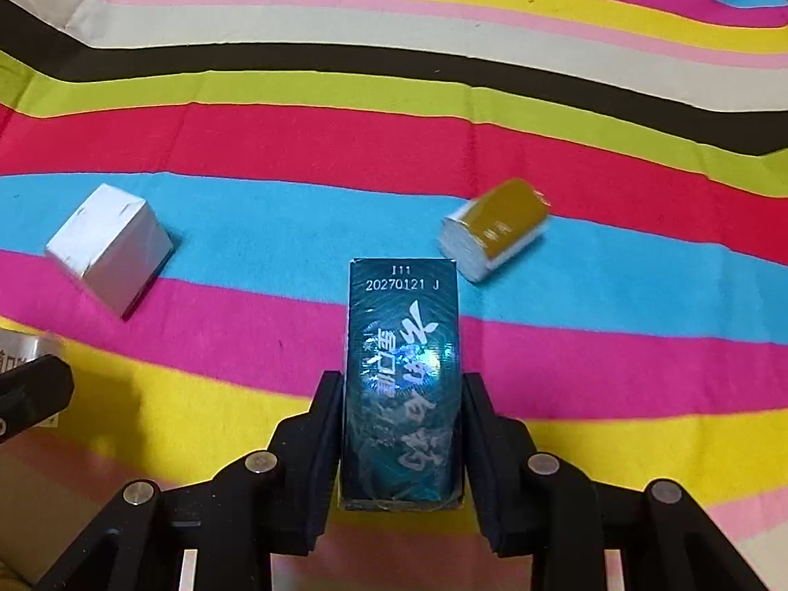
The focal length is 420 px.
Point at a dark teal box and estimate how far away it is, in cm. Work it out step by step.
Location: (401, 382)
Edge pixels: (345, 384), (461, 384)
Span in the image = 461 - 345 = 116 px
Real span ~ 2.9 cm
Distance = focal length * real span / span in the image = 420 * 2.9 / 116 = 10.5 cm
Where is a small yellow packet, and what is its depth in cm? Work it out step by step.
Location: (495, 228)
Edge pixels: (473, 199), (515, 255)
Span in the image = sqrt((515 - 473)**2 + (255 - 199)**2) = 70 px
Real span ~ 2.9 cm
Distance = focal length * real span / span in the image = 420 * 2.9 / 70 = 17.4 cm
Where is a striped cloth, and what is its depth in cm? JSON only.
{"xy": [339, 129], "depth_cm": 23.0}
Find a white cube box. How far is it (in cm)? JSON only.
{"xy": [110, 249], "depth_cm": 14.2}
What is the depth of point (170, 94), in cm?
24.6
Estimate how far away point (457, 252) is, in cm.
17.3
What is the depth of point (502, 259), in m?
0.167
